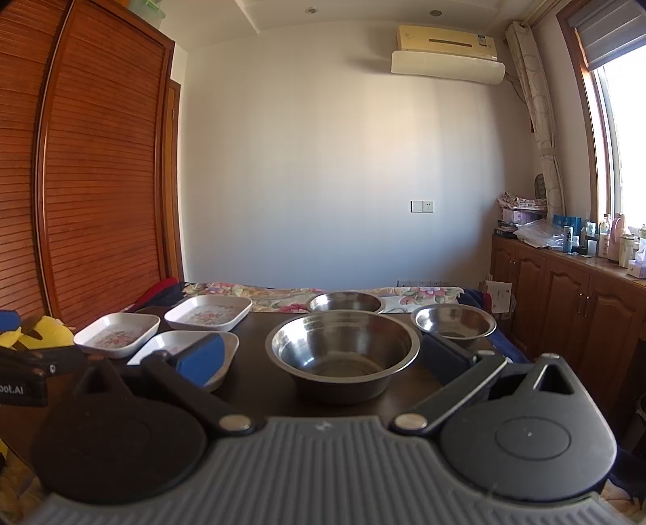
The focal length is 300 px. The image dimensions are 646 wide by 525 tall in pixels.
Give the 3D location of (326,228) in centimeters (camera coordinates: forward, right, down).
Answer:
(216.7, 1.1, -27.3)

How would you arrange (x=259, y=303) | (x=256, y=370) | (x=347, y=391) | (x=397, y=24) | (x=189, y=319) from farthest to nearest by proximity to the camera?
1. (x=397, y=24)
2. (x=259, y=303)
3. (x=189, y=319)
4. (x=256, y=370)
5. (x=347, y=391)

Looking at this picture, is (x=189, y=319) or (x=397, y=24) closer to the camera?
(x=189, y=319)

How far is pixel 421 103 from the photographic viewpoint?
1.905 meters

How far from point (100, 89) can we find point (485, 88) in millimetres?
2470

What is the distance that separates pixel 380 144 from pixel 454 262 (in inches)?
40.30

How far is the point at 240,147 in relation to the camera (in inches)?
83.25

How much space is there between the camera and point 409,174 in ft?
6.651

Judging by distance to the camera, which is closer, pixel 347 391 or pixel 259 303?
pixel 347 391

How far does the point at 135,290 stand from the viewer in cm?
112.0

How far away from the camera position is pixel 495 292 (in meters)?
1.811

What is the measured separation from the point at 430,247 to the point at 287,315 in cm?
178.8

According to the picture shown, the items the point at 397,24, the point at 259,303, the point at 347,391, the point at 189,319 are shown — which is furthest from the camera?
the point at 397,24

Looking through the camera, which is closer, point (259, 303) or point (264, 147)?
point (259, 303)

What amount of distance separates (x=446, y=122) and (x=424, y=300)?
1.420 metres

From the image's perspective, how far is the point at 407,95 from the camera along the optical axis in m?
1.906

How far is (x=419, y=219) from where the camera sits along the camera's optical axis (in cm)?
208.0

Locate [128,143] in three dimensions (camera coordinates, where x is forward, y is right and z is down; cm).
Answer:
(99.6, -83.1, -52.1)

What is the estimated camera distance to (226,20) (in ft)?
5.412

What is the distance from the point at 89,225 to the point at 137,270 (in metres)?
0.340

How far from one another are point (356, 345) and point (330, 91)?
2.119 meters

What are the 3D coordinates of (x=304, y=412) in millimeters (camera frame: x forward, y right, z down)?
(283, -21, 151)

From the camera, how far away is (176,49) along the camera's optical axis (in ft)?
5.968
